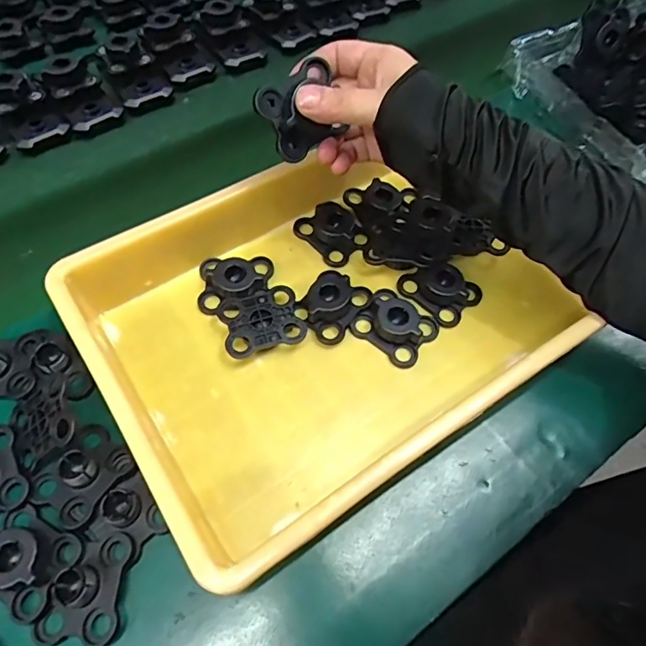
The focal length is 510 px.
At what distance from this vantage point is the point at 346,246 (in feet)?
1.43

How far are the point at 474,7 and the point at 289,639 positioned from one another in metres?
0.81

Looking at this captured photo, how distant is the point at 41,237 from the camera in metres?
0.44

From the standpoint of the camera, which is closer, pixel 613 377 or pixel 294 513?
pixel 294 513

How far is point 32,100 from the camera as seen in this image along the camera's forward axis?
0.51m

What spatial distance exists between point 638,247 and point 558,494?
0.567 feet

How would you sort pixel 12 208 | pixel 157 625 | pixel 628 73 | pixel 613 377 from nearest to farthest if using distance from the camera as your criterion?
pixel 157 625 → pixel 613 377 → pixel 12 208 → pixel 628 73

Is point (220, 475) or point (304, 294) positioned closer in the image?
point (220, 475)

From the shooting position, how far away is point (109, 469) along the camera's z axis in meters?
0.34

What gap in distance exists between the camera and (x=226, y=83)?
1.875 feet

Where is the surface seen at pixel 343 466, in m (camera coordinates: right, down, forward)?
(0.014, 0.098, 0.347)

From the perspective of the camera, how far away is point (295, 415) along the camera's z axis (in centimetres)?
36.9

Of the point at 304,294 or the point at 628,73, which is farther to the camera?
the point at 628,73

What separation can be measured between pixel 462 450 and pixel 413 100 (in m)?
0.24

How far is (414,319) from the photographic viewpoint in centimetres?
39.0

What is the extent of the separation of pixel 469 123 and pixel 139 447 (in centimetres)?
27.5

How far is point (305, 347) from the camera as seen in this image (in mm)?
394

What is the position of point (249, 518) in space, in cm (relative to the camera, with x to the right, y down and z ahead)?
(-4.8, 12.8, 33.1)

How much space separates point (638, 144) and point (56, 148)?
1.881ft

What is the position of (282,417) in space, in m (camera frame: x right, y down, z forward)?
(-0.030, 0.069, 0.369)

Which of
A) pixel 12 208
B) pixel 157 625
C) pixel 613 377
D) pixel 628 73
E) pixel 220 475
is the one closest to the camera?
pixel 157 625

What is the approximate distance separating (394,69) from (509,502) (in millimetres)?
298

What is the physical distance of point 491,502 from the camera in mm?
348
